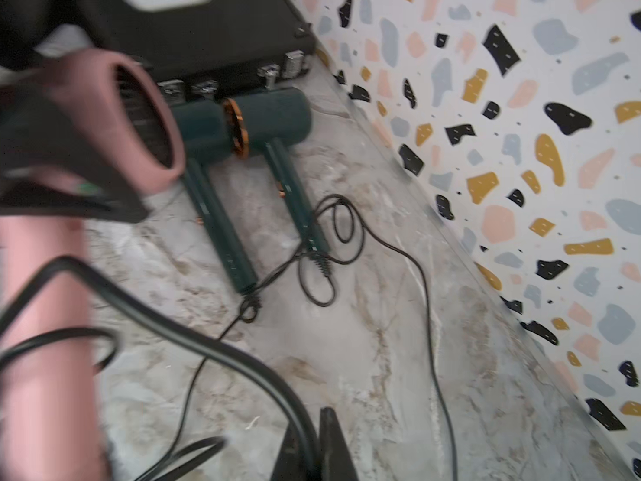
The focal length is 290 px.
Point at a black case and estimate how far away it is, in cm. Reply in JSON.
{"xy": [217, 40], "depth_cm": 40.6}
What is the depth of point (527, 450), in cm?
41.4
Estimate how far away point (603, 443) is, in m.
0.470
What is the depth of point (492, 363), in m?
0.443
